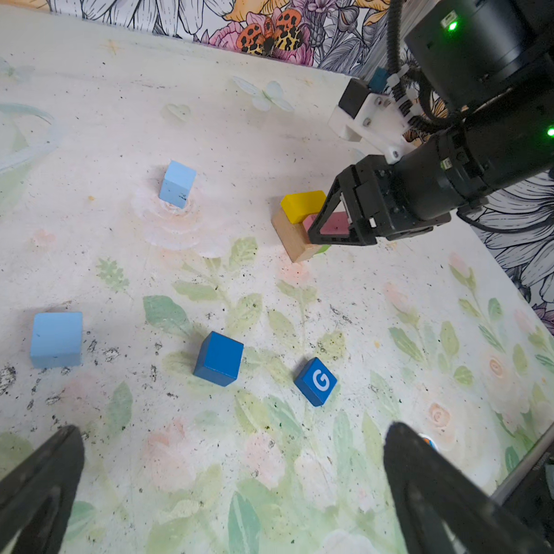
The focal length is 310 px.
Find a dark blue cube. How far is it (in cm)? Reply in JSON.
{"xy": [217, 366], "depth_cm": 24.9}
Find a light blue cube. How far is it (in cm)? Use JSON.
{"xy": [57, 328], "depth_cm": 21.9}
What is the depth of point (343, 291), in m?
0.384
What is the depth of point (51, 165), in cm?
31.7
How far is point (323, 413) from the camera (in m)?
0.296
